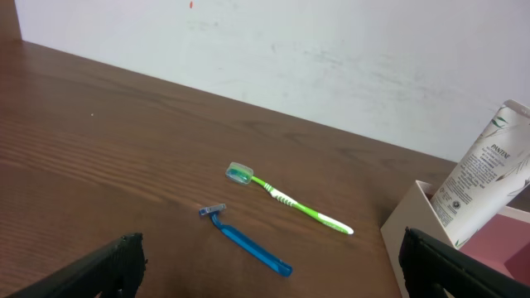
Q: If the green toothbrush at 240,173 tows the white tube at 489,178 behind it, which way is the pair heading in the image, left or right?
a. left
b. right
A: a. left
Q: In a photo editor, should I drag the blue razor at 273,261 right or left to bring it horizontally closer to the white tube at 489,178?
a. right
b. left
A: a. right
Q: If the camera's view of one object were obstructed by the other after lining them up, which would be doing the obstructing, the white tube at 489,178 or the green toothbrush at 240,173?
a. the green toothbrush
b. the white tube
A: b. the white tube
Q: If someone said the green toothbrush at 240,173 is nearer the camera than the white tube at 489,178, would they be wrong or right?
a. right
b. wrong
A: b. wrong
